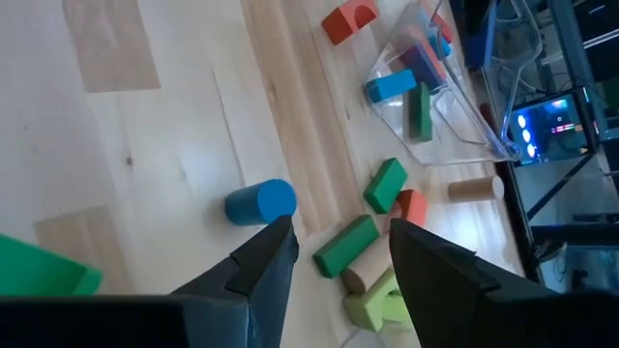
> nearer the camera? the surface at [52, 284] or the surface at [574, 80]
surface at [52, 284]
> At what distance from the camera does the surface at [95, 161] appear, in m? Digits only.
0.198
> The surface at [545, 212] or the surface at [446, 108], farther from camera?
surface at [545, 212]
> I need the actual distance from the surface at [95, 161] to the surface at [545, 212], not the on-screen one. (Unit: m) Digits only.
3.530
> How far off is the surface at [41, 171] from whoever took this picture, in m? Digits only.
0.181
> please estimate depth for the surface at [7, 91]
(Unit: m) Digits only.
0.178
